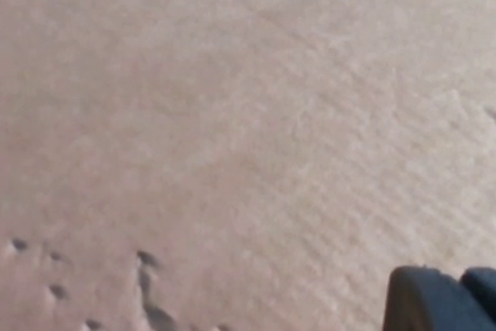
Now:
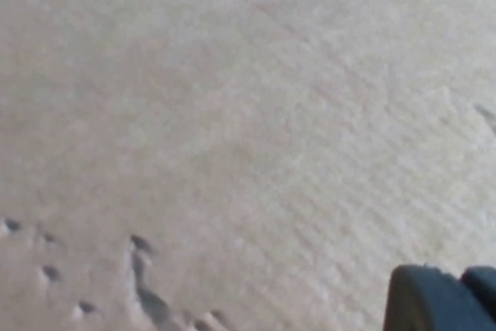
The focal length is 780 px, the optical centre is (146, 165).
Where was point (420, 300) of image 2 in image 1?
on the gripper
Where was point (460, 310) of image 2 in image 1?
on the gripper
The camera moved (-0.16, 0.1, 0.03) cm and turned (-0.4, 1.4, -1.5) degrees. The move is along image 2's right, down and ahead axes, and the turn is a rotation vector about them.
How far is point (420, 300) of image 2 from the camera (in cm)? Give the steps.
Same point in image 1: it moves with the camera, so can't triangulate
Estimated depth ≈ 10.4 cm
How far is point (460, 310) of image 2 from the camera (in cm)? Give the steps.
Same point in image 1: it moves with the camera, so can't triangulate
Estimated depth ≈ 10.1 cm
